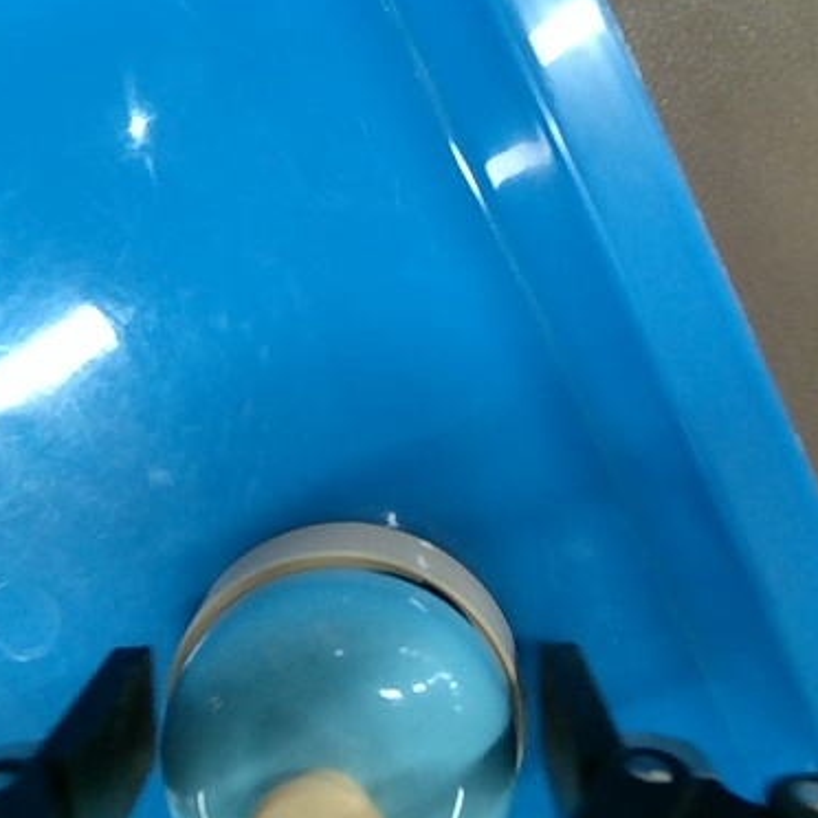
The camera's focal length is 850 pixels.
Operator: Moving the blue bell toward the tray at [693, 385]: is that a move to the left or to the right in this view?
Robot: Right
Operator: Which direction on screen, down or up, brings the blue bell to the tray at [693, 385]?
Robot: Up
